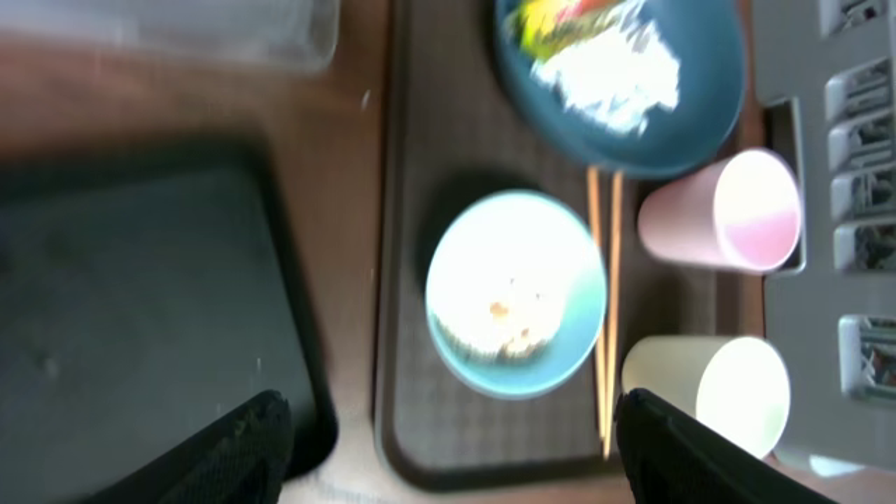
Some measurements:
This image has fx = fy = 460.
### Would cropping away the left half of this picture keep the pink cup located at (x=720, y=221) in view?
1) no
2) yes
2

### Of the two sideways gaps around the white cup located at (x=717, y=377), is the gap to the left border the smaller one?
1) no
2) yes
1

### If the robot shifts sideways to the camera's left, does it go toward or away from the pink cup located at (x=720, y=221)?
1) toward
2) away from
2

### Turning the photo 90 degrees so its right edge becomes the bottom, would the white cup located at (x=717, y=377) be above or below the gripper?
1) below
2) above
1

